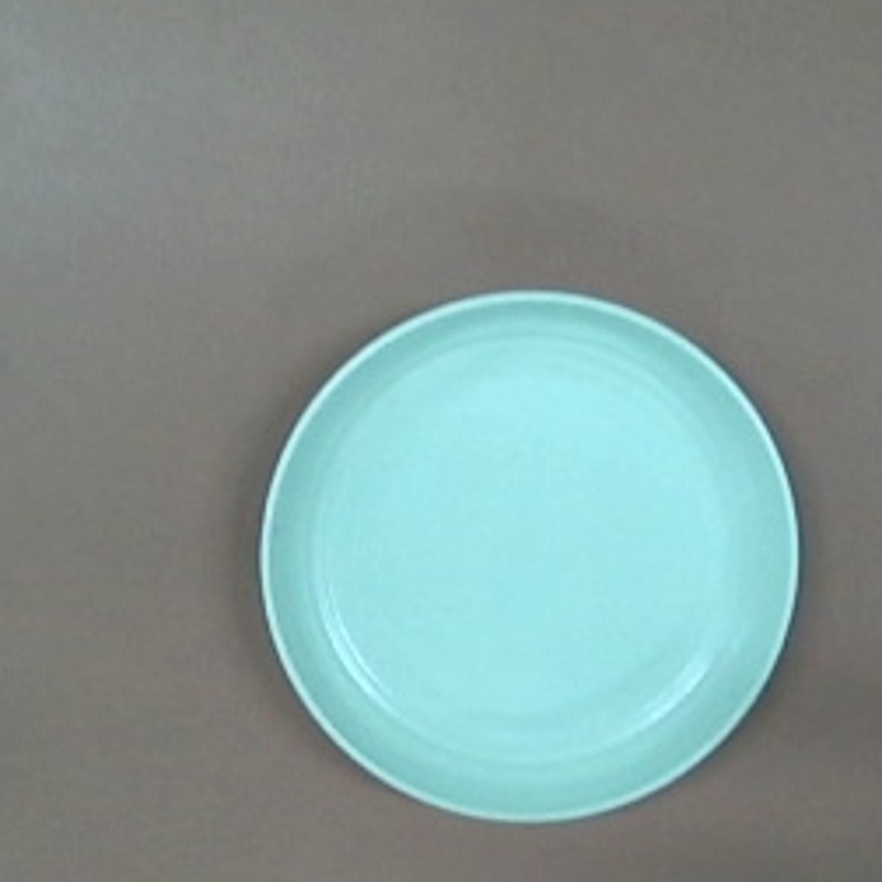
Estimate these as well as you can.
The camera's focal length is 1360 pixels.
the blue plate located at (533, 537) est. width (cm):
19.8
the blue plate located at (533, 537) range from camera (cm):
51.9
